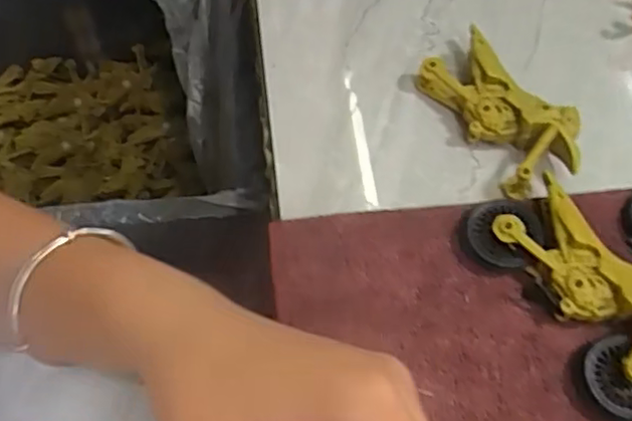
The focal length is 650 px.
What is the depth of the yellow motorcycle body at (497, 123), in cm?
35.4
